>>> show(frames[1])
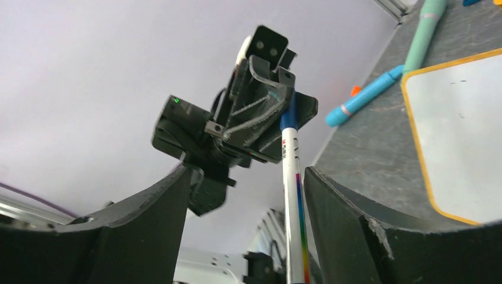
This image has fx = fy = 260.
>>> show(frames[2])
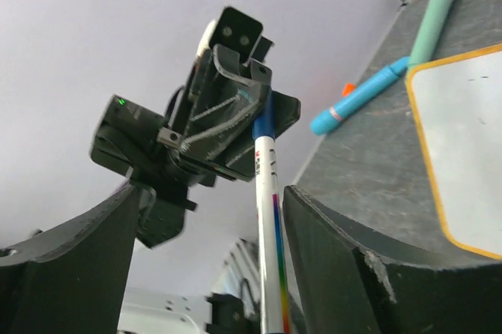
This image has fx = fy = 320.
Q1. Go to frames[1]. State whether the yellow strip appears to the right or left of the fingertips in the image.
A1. right

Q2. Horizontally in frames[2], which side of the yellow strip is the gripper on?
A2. left

